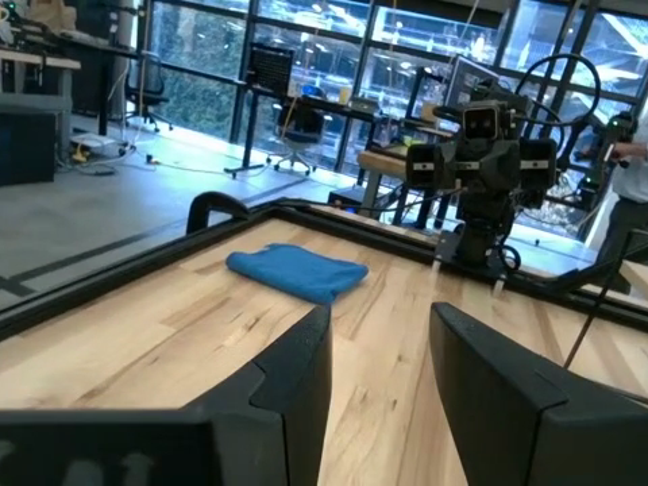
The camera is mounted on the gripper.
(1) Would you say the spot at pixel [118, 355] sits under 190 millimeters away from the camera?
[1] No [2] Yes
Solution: 1
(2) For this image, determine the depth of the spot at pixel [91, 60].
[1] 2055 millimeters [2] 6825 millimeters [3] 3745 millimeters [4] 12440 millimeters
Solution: 3
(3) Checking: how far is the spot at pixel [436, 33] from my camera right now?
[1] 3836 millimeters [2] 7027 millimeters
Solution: 1
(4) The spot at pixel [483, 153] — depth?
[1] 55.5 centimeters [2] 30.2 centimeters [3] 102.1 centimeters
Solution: 1
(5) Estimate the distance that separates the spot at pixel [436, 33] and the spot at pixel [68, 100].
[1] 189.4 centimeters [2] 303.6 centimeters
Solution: 2
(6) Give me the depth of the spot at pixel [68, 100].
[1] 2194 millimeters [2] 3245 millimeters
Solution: 2
